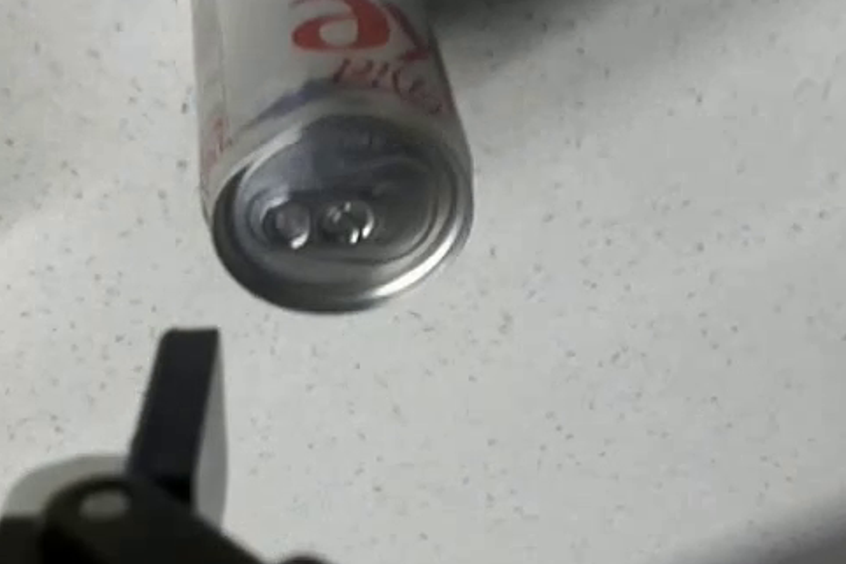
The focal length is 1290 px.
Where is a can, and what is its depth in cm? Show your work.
Position in the image: (336, 157)
Opposite edges: (199, 123), (438, 51)
Apparent size = √((438 - 199)² + (123 - 51)²) = 250 px
Physical size ≈ 5.2 cm
Distance = focal length × physical size / apparent size = 1290 × 5.2 / 250 = 26.8 cm
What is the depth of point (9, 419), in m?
0.449
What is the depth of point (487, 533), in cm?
52.2
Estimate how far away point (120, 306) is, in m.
0.417
